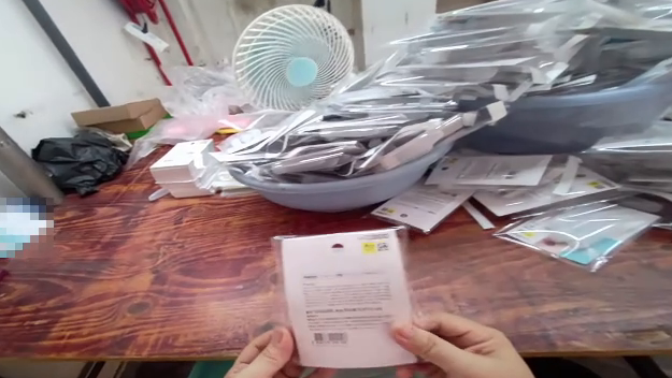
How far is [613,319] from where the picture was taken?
0.32 meters

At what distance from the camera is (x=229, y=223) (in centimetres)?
54.0

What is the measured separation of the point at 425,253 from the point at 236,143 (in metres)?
0.35

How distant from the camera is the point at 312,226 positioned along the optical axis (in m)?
0.51

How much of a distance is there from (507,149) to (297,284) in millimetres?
515

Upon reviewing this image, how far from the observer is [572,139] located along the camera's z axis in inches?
21.41

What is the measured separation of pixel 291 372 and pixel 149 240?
1.299 ft

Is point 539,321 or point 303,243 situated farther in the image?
point 539,321

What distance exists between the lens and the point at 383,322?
0.23 metres

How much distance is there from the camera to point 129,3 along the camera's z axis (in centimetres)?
129.2

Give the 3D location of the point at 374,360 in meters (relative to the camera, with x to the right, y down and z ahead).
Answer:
(0.029, 0.165, 0.230)

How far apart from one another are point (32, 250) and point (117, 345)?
39.7 centimetres

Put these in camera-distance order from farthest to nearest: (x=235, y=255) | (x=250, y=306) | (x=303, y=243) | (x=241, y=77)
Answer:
1. (x=241, y=77)
2. (x=235, y=255)
3. (x=250, y=306)
4. (x=303, y=243)

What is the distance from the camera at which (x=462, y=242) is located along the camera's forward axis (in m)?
0.44

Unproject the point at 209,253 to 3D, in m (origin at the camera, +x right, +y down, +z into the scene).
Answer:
(-0.188, 0.125, 0.465)

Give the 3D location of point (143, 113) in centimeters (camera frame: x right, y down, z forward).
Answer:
(-52.7, -27.4, 90.1)

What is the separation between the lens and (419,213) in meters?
0.48

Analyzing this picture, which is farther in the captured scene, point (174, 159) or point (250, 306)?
point (174, 159)

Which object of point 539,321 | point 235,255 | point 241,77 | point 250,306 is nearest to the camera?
point 539,321

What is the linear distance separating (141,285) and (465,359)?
408 mm

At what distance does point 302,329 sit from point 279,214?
332 millimetres

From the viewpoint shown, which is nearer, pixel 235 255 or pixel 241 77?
pixel 235 255

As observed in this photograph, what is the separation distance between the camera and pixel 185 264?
0.45 metres
